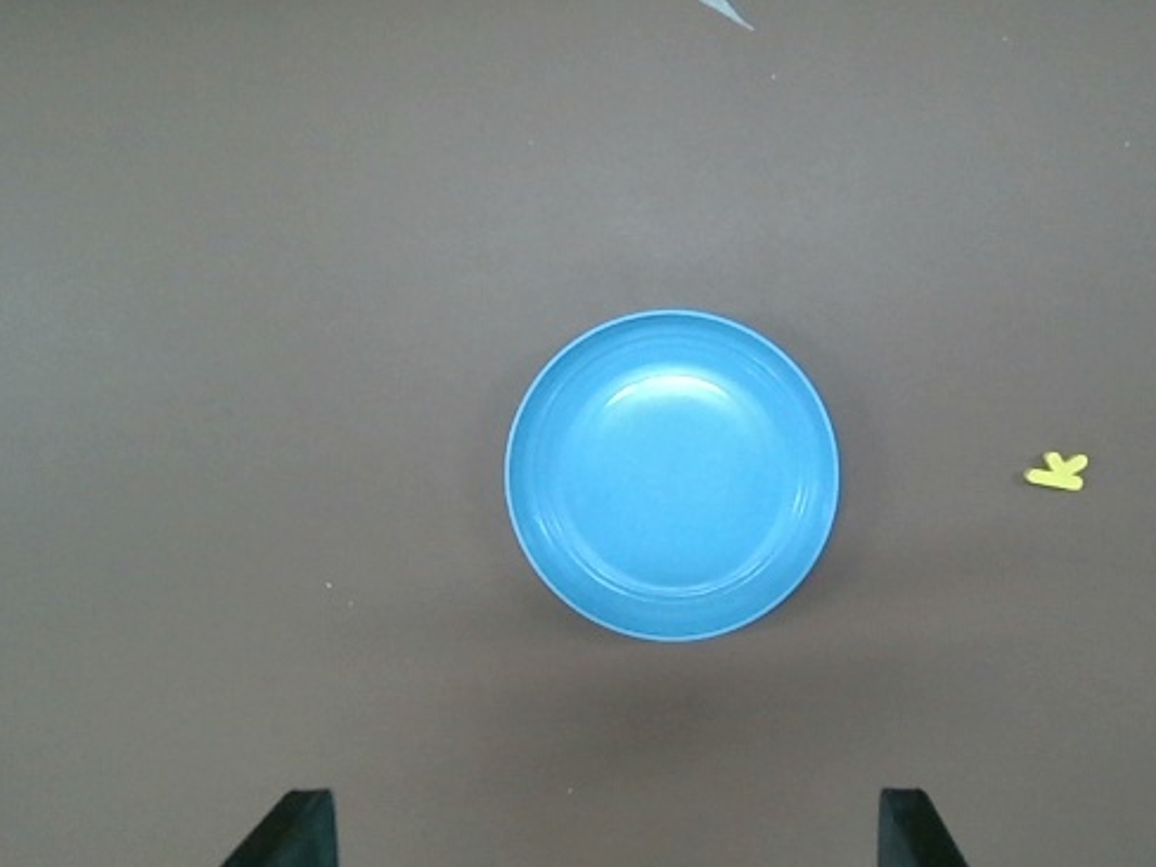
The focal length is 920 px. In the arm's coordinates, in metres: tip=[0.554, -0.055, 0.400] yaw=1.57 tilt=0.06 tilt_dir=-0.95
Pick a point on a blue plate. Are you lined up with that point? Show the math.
Blue plate: pixel (673, 463)
Where the gripper would land: (682, 485)
Error right in the image ≈ -0.005 m
Error up in the image ≈ 0.014 m
Image right, in the arm's axes = (cos(yaw), sin(yaw)) = (cos(1.57), sin(1.57)) = (0.001, 1.000)
Image up, in the arm's axes = (-sin(yaw), cos(yaw)) = (-1.000, 0.001)
Move = error right × image right + error up × image up = -0.005 × (0.001, 1.000) + 0.014 × (-1.000, 0.001) = (-0.014, -0.005) m
New position = tip + move = (0.554, -0.055) + (-0.014, -0.005) = (0.540, -0.060) m
Length of the move = √((-0.014)² + (-0.005)²) = 0.015 m
Lined up (within 0.02 m)? 0.015 < 0.02, so yes
